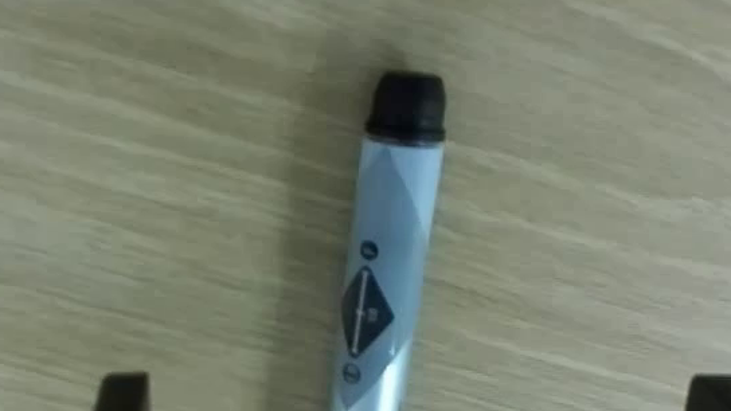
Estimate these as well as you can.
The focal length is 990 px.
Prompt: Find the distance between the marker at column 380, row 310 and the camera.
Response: The camera is 0.200 meters from the marker at column 380, row 310.

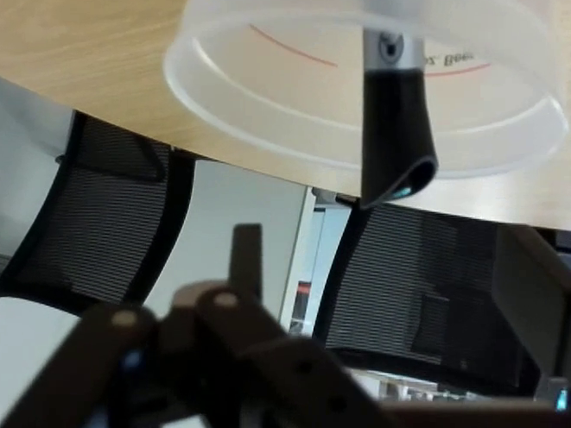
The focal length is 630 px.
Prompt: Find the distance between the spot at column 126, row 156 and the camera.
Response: The camera is 1.194 meters from the spot at column 126, row 156.

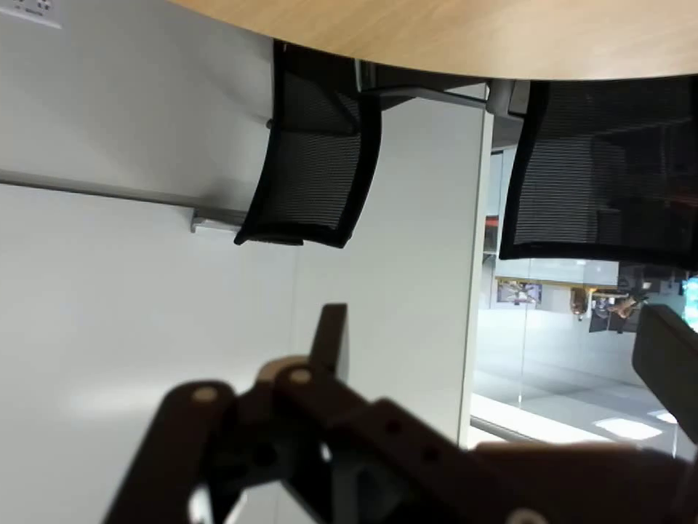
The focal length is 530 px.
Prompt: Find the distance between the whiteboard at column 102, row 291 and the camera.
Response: The camera is 1.250 meters from the whiteboard at column 102, row 291.

